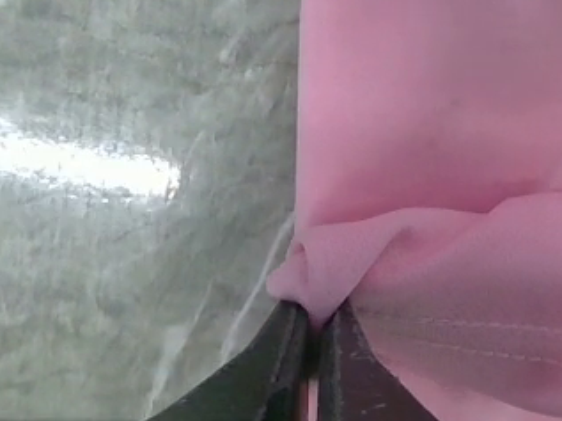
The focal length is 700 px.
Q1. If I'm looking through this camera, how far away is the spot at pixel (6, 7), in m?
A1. Looks like 0.152 m.

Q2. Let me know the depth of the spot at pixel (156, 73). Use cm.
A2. Approximately 15.6 cm.

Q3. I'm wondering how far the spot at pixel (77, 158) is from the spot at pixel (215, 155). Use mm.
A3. Best guess: 31 mm.

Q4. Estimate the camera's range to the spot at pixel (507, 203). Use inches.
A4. It's roughly 5.9 in from the lens.

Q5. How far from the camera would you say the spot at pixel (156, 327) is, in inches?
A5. About 7.0 in from the camera.

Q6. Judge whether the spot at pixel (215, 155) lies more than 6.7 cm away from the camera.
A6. yep

